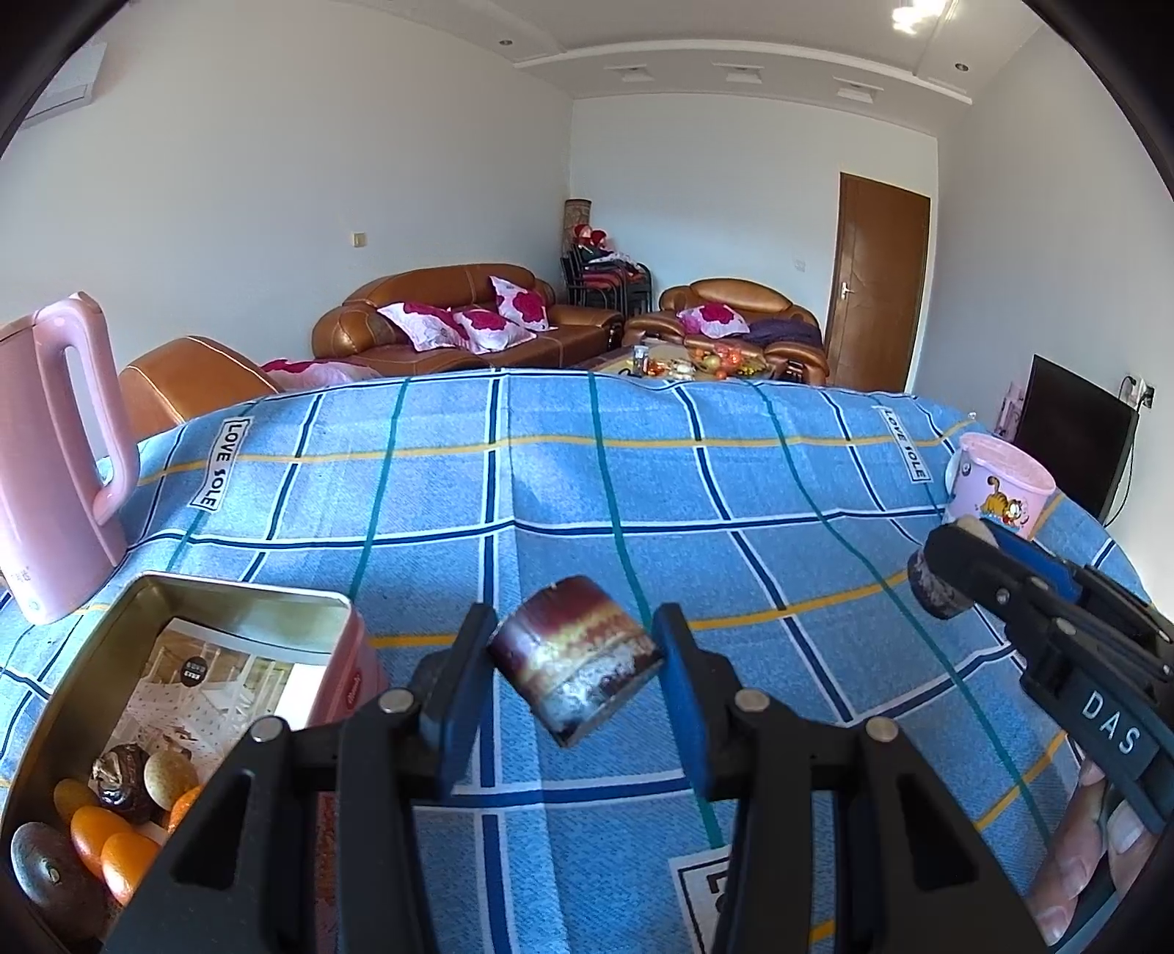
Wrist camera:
object width the metal tin at (572,654) (mm) = 30
direct distance the blue checked cloth at (772,508)–the metal tin at (572,654) (mm) = 251
the blue checked cloth depth estimate (mm) = 297
